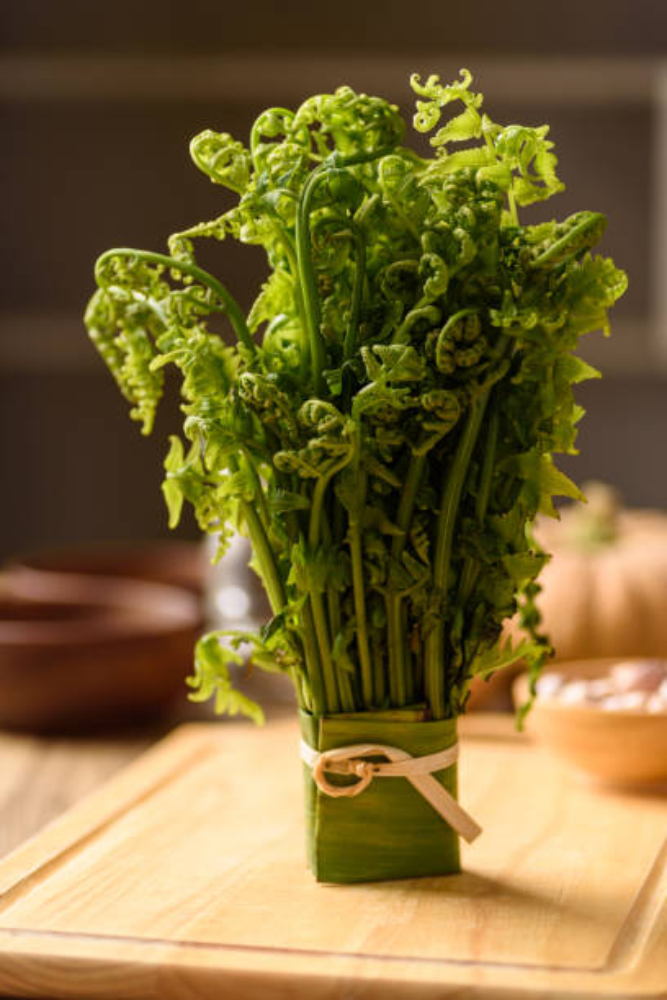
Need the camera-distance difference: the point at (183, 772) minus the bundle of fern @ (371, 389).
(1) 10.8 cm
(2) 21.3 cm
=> 2
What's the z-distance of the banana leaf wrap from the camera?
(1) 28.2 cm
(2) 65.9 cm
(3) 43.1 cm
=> 2
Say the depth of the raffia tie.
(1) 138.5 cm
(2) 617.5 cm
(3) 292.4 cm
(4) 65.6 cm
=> 4
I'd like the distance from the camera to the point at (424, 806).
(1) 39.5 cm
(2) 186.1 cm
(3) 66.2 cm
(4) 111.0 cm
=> 3
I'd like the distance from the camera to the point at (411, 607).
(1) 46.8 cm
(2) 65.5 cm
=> 2
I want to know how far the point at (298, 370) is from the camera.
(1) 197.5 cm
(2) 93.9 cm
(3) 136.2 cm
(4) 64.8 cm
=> 4
